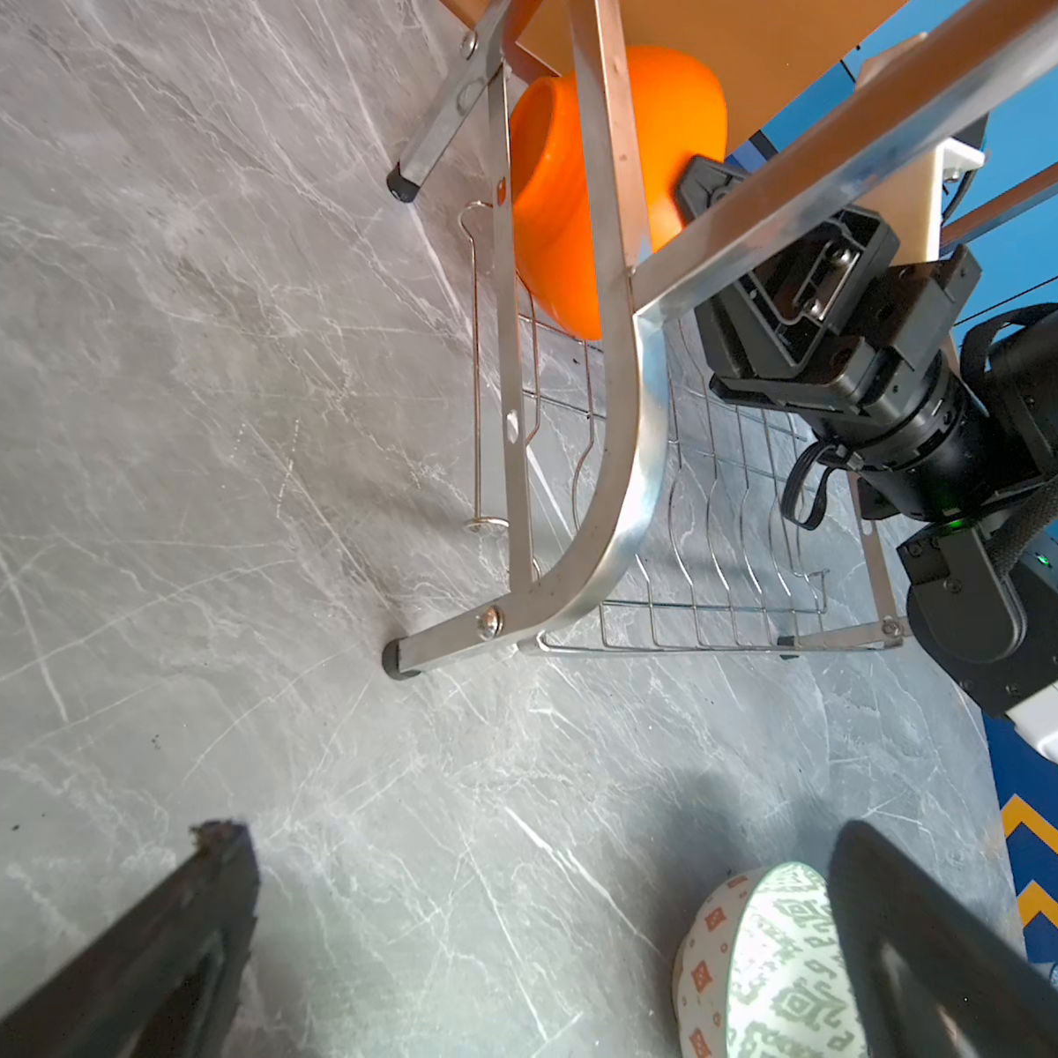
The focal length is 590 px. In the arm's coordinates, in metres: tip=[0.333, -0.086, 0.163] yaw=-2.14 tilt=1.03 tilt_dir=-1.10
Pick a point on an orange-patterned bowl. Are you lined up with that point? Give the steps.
Orange-patterned bowl: pixel (678, 90)
Going straight down, the gripper lands at: (256, 812)
Error right in the picture ≈ 0.066 m
Error up in the picture ≈ 0.227 m
Picture right, in the arm's axes = (cos(yaw), sin(yaw)) = (cos(-2.14), sin(-2.14)) = (-0.539, -0.842)
Picture up, in the arm's axes = (-sin(yaw), cos(yaw)) = (0.842, -0.539)
Move = error right × picture right + error up × picture up = 0.066 × (-0.539, -0.842) + 0.227 × (0.842, -0.539) = (0.156, -0.178) m
New position = tip + move = (0.333, -0.086) + (0.156, -0.178) = (0.489, -0.264) m
Length of the move = √(0.156² + (-0.178)²) = 0.237 m
Lined up (within 0.02 m)? 0.237 ≥ 0.02, so no
